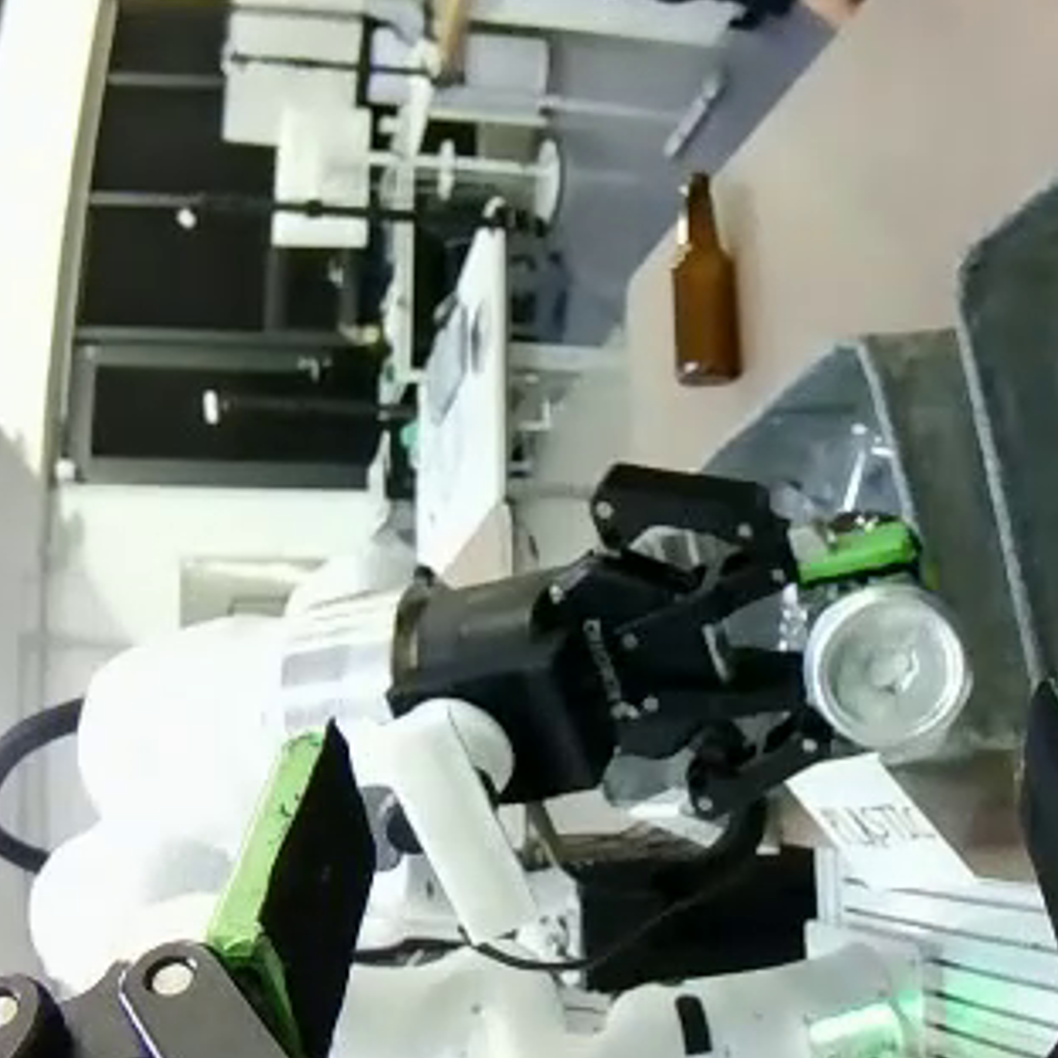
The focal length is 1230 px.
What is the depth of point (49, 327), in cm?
475.5
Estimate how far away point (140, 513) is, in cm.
498.6
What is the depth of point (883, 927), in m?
1.048
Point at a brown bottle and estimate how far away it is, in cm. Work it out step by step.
Pixel: (703, 276)
Endpoints: (698, 174), (710, 384)
Span in the image = sqrt((710 - 698)^2 + (384 - 174)^2) = 210 px
Actual span: about 19.4 cm
Distance from the camera = focal length * actual span / span in the image = 1230 * 19.4 / 210 = 113.6 cm
